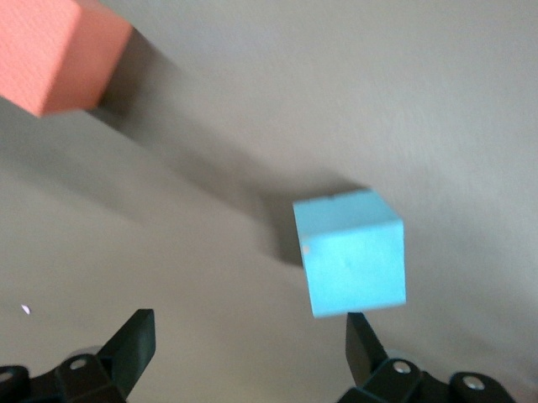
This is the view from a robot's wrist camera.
the orange block at <55, 50> distance (gripper tips):
163 mm
fingertip offset to the blue block at <353, 253>:
right: 58 mm / up: 32 mm / forward: 27 mm
